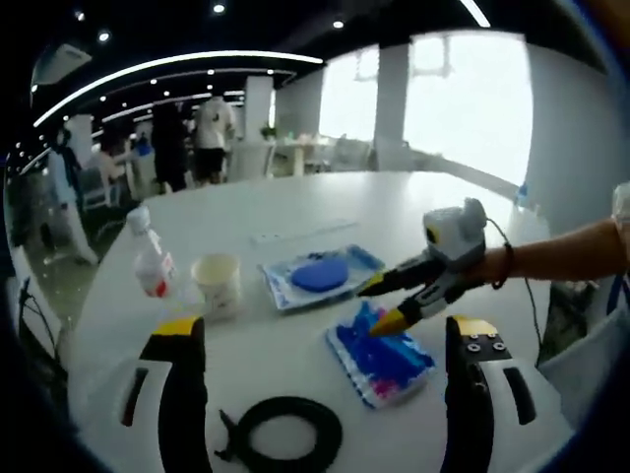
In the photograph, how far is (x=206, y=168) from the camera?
212.8 cm

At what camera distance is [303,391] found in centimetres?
18.3

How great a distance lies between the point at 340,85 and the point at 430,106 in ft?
7.04

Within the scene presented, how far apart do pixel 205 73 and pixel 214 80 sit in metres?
0.72

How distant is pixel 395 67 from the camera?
2234 mm

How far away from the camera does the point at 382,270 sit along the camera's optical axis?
37.3cm

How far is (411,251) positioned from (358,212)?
247mm

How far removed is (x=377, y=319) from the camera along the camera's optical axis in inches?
9.67

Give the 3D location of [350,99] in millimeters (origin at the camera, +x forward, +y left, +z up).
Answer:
(3251, -499, 2405)

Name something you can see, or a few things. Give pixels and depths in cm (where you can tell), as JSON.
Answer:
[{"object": "white round table", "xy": [325, 202], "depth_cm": 73.0}, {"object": "black cable coil", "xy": [285, 434]}, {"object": "paper cup", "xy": [217, 282]}, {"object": "long clear strip", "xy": [300, 236]}, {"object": "blue disc", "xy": [319, 275], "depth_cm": 35.7}, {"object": "plastic bottle", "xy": [152, 263], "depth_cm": 18.8}]

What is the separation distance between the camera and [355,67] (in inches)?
114.67

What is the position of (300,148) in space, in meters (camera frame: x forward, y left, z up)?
(3.414, 0.396, 1.430)

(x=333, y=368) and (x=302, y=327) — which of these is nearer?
(x=333, y=368)

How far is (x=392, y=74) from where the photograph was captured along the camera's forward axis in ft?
7.63

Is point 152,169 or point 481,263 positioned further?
point 152,169

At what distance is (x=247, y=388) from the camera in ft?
0.58

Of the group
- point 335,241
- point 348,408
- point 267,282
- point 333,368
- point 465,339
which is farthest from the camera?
point 335,241

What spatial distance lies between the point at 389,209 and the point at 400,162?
3.335ft
